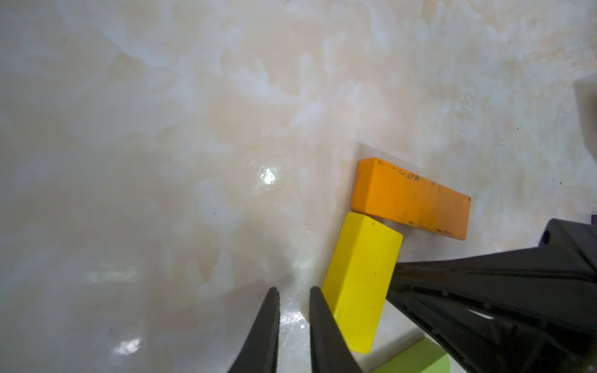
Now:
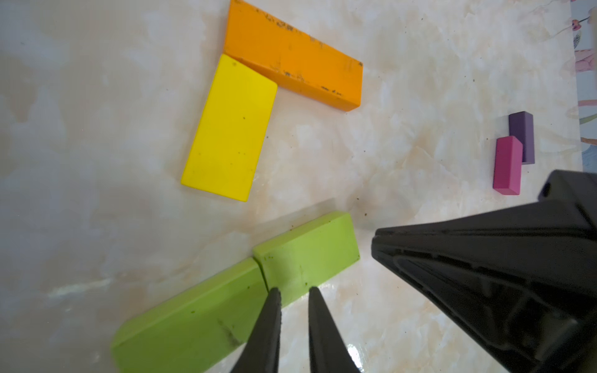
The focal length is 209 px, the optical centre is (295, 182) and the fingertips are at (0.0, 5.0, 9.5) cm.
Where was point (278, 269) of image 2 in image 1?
out of view
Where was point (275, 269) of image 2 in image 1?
out of view
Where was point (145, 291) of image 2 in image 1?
out of view
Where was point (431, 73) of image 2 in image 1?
[521, 184]
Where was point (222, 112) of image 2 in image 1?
[360, 272]
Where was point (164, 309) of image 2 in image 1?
out of view
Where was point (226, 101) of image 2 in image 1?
[364, 260]
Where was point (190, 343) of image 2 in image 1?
out of view
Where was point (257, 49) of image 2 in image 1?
[390, 204]
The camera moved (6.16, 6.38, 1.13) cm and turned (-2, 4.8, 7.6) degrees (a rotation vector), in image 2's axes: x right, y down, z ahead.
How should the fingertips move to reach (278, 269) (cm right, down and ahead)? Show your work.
Same point in image 1: out of view, so can't triangulate
Depth ≈ 10.6 cm
Right of the camera ≈ -0.9 cm
Down from the camera ≈ 4.1 cm
Offset = (right, down, depth) - fingertips = (-0.9, 4.1, 10.6) - (0.0, 5.0, 9.5) = (-0.9, -0.9, 1.1) cm
Between the fingers? maybe
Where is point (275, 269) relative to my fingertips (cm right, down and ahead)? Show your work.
Same point in image 1: out of view, so can't triangulate
Depth ≈ 10.5 cm
Right of the camera ≈ -1.0 cm
Down from the camera ≈ 4.1 cm
Offset = (right, down, depth) - fingertips = (-1.0, 4.1, 10.5) - (0.0, 5.0, 9.5) = (-1.0, -0.9, 1.0) cm
Between the fingers? maybe
